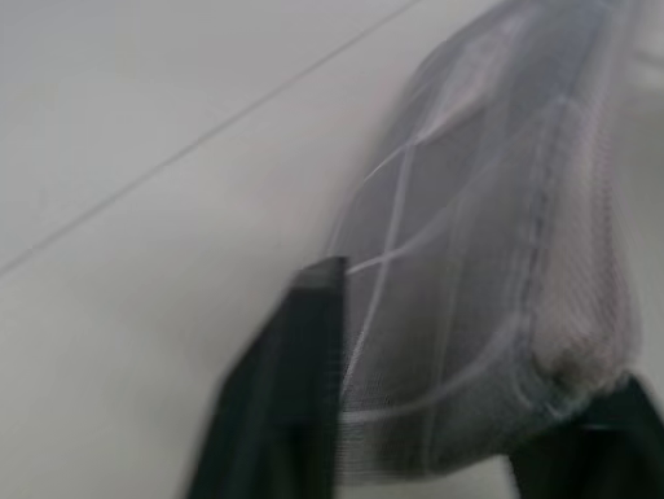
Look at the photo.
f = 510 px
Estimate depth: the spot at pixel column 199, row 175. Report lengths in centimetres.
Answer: 23.5
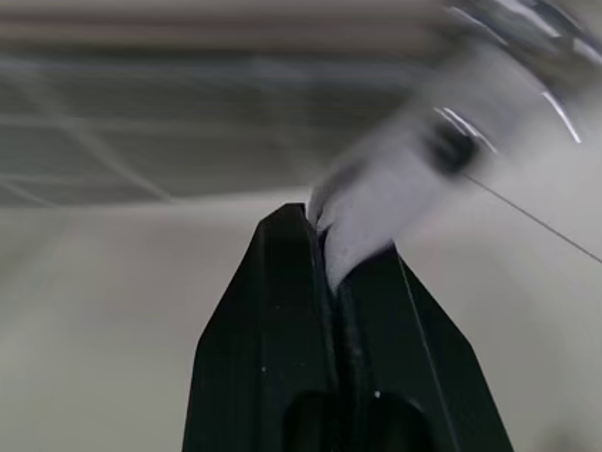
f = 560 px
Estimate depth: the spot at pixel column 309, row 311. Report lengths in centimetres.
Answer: 6.5
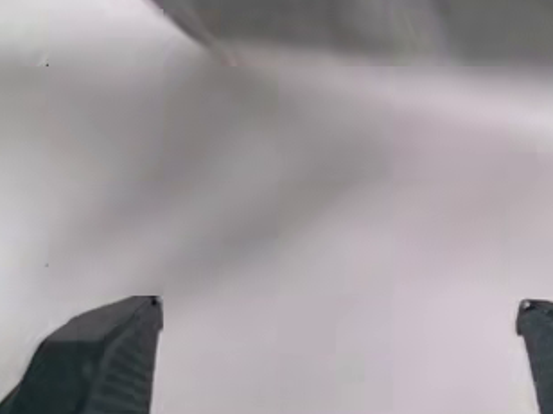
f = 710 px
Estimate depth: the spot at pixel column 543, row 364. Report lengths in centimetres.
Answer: 9.4
